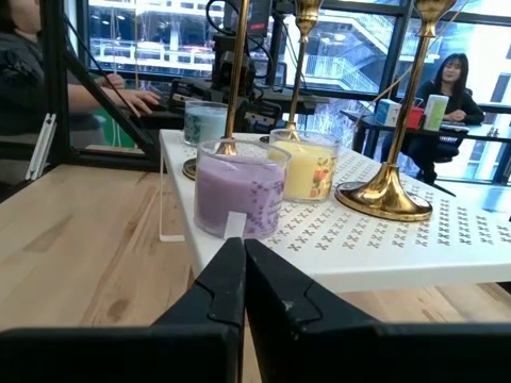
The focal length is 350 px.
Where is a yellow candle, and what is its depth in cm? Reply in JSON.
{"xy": [313, 159], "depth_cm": 23.2}
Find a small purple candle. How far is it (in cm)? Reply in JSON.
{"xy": [241, 180], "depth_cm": 17.2}
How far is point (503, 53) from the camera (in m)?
3.499
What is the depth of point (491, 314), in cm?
39.3
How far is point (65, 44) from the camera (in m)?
0.676
